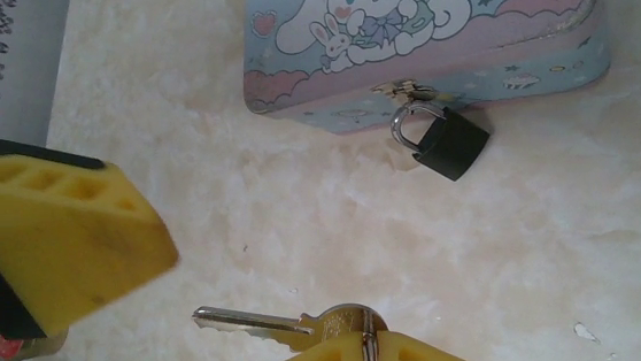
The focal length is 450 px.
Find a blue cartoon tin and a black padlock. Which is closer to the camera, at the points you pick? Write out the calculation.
Blue cartoon tin: pixel (469, 2), depth ≈ 17.8 cm
Black padlock: pixel (453, 141), depth ≈ 23.3 cm
Comparison: 17.8 < 23.3
Closer: blue cartoon tin
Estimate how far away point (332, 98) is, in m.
0.216
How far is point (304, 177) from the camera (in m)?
0.315
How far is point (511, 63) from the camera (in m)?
0.189
